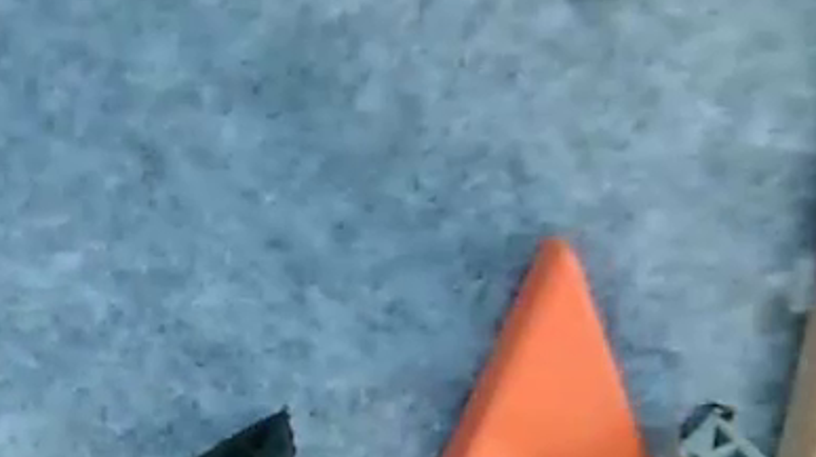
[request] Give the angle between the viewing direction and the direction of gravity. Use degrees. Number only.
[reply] 12
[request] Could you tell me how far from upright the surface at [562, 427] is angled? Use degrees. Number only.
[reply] 89
